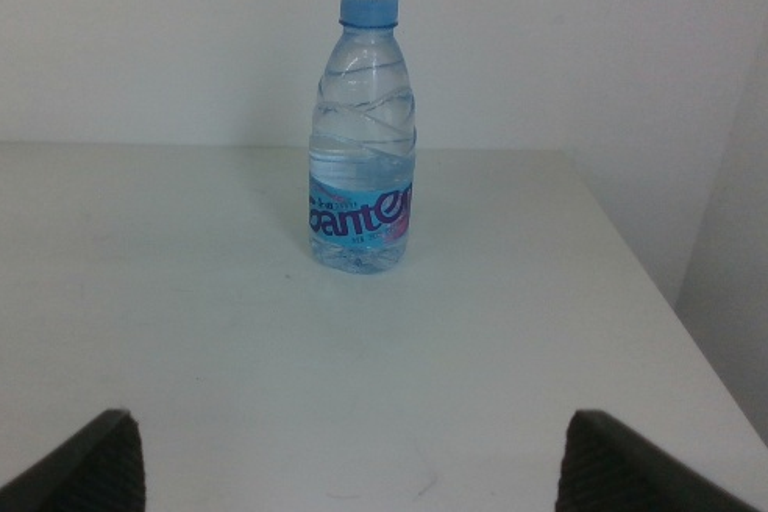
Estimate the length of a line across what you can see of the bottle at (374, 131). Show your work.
Real span ≈ 6.1 cm
Edge pixels: (312, 131), (414, 131)
Span in pixels = 414 − 312 = 102 px
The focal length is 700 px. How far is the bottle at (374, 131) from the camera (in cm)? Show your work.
Depth = focal length × real span / span in pixels = 700 × 6.1 / 102 = 41.9 cm
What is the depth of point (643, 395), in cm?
36.0
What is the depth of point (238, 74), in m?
0.61
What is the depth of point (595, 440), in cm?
10.4
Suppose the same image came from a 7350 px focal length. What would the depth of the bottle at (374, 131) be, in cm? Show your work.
Depth = focal length × real span / span in pixels = 7350 × 6.1 / 102 = 439.6 cm
